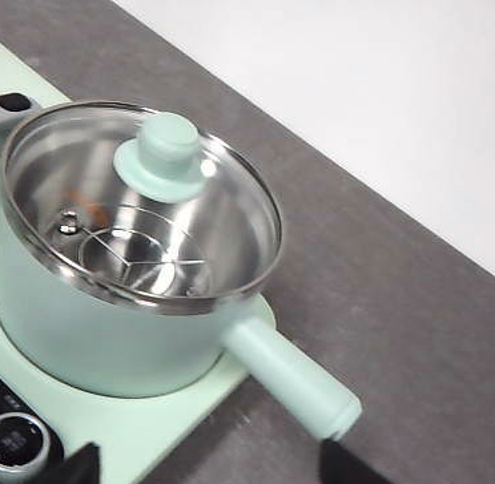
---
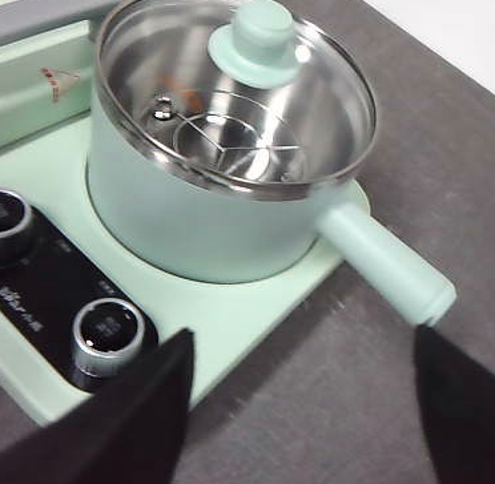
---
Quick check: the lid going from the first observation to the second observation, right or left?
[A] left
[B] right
[B] right

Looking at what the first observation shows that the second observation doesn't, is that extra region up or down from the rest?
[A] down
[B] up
[B] up

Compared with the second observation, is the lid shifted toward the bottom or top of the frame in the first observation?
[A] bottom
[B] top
[A] bottom

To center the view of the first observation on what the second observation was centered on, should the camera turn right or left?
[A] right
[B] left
[B] left

